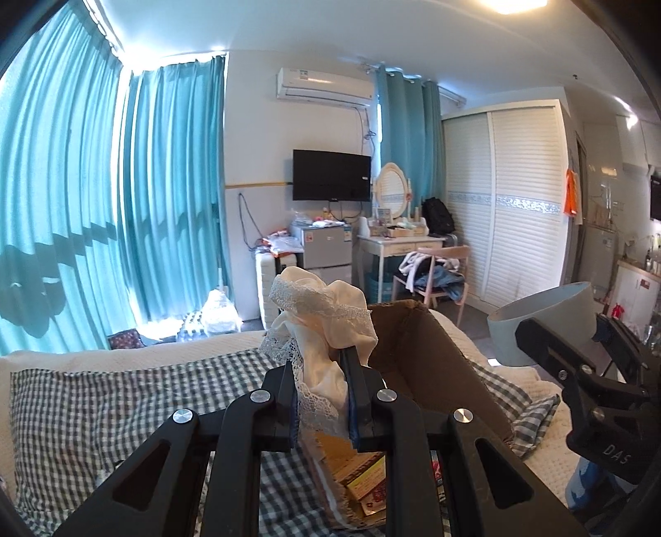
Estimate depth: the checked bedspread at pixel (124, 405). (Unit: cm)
32.3

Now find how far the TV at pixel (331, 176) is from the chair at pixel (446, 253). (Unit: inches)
44.2

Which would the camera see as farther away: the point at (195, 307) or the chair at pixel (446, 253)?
point at (195, 307)

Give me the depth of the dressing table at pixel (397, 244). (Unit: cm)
198.9

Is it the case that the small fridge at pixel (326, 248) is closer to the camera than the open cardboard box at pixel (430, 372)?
No

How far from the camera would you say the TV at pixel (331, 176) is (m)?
2.016

